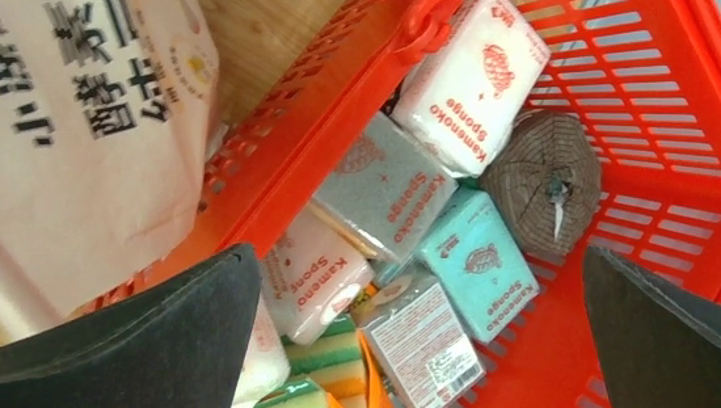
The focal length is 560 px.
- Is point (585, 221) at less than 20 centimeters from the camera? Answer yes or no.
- no
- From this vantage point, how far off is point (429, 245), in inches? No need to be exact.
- about 16 inches
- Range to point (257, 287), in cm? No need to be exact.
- about 15 centimeters
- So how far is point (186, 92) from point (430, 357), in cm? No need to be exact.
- about 26 centimeters
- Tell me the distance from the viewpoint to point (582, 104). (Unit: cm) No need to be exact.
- about 43 centimeters
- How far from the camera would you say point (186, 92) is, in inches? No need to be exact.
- about 11 inches
